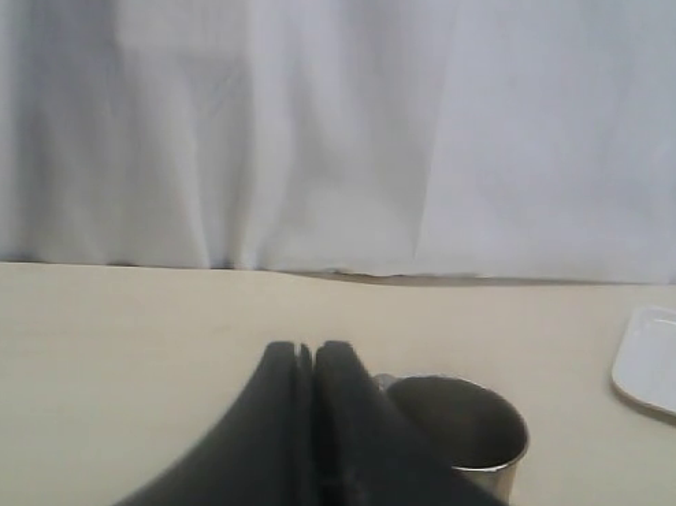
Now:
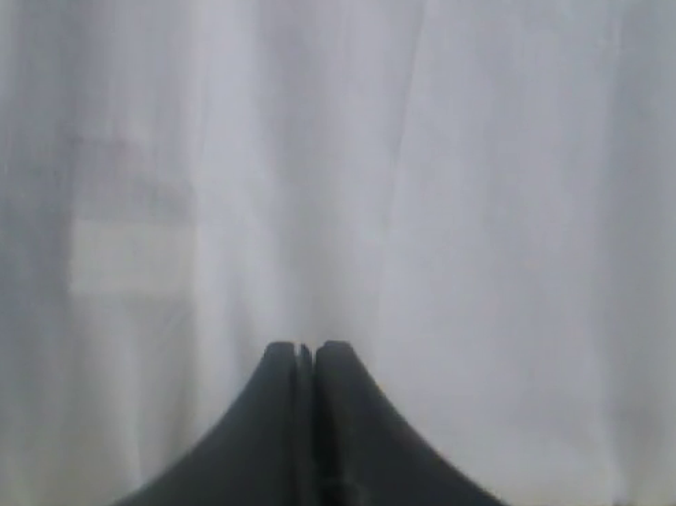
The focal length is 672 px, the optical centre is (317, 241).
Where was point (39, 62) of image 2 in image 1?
out of view
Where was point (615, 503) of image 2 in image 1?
[671, 280]
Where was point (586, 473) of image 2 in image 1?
[647, 250]
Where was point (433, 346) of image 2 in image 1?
[502, 116]
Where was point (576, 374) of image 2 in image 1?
[654, 149]
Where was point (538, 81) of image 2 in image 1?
out of view
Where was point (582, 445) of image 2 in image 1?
[647, 222]
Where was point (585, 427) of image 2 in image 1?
[653, 204]
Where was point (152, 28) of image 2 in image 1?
out of view
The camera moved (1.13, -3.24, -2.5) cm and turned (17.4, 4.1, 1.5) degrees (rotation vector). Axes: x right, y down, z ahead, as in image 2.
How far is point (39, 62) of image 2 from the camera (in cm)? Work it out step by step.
Match in image 1: out of view, so can't triangulate
Depth by eye ≈ 64.9 cm
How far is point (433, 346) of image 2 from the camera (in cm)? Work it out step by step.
Match in image 1: (502, 116)
Lens distortion: small
Corrected for the turn = (502, 116) rotated by (-17.4, -4.1, -1.5) degrees = (449, 318)
Shift in y = 318 - 346 = -28 px
Pixels from centre = 318 - 241 = 77 px
Depth = (focal length × move down - pixels from centre × move ahead) / shift = (672 × (-3.24) - 77 × (-2.5)) / (-28) = (-2177.28 - (-192.5)) / (-28) = -1984.78 / (-28) = 70.9 cm
